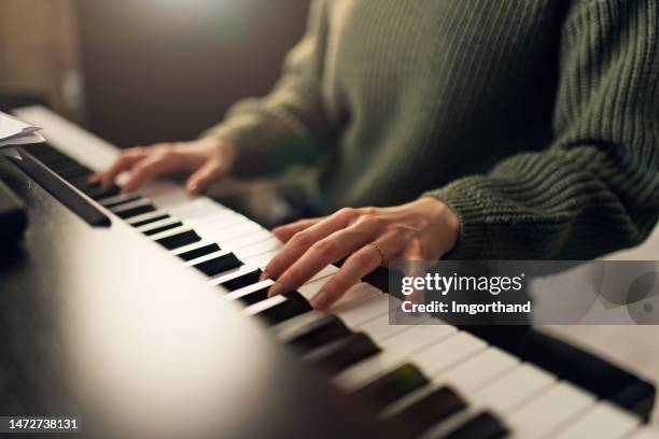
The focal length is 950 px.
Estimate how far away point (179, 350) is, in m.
0.767
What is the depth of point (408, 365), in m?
0.803
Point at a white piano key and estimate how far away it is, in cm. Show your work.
Location: (458, 374)
Endpoints: (382, 416), (500, 350)
Span in the image = sqrt((500 - 382)**2 + (416 - 350)**2) = 135 px
Actual span ~ 11.5 cm
Distance = focal length * actual span / span in the image = 950 * 11.5 / 135 = 80.9 cm
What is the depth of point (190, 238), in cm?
103.4
